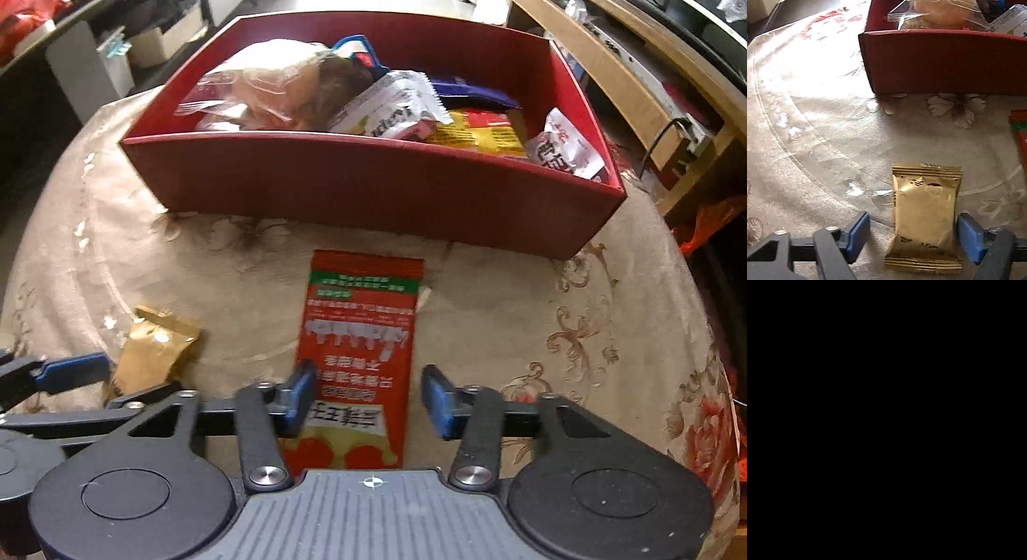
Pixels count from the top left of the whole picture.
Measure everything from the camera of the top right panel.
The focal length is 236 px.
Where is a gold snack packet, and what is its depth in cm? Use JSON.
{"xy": [925, 218], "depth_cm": 13.9}
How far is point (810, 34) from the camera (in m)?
0.249
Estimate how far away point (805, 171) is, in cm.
17.3
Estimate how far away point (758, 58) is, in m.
0.236
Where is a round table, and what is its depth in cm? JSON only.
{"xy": [801, 121], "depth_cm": 19.3}
